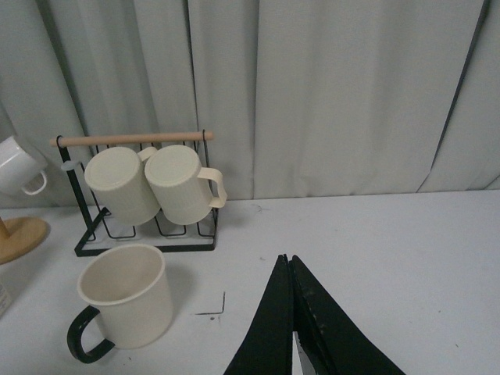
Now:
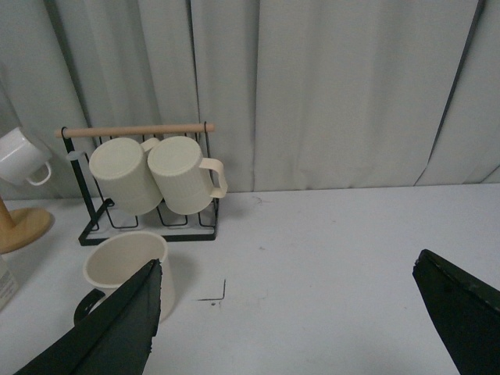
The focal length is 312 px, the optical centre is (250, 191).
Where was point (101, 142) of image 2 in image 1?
[98, 151]
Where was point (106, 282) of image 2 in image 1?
[101, 299]
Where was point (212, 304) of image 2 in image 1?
[211, 318]
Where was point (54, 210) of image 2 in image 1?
[50, 219]
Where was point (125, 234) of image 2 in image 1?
[121, 247]
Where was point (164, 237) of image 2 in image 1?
[161, 248]
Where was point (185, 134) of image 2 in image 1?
[183, 143]
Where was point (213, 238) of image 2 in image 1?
[212, 248]
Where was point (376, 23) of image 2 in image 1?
[378, 29]
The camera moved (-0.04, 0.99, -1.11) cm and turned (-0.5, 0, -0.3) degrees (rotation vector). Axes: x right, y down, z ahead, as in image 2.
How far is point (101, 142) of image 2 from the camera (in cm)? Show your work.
Match in image 1: (98, 151)
Lens distortion: small
Without the rotation = (98, 151) rotated by (0.5, 0, 0.3) degrees = (98, 147)
Disparity in y = 147 − 142 = 5 px, too small to triangulate
Depth ≈ 49.4 cm
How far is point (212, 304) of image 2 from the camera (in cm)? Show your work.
Match in image 1: (211, 318)
Lens distortion: small
Without the rotation = (211, 318) rotated by (0.5, 0, 0.3) degrees = (210, 315)
Disparity in y = 315 − 304 = 11 px
Pixels from centre = 315 − 191 = 124 px
Depth = (focal length × move down − pixels from centre × move ahead) ÷ disparity = (312 × 0.99 − 124 × (-1.11)) ÷ 11 = (308.88 − (-137.64)) ÷ 11 = 446.52 ÷ 11 = 40.6 cm
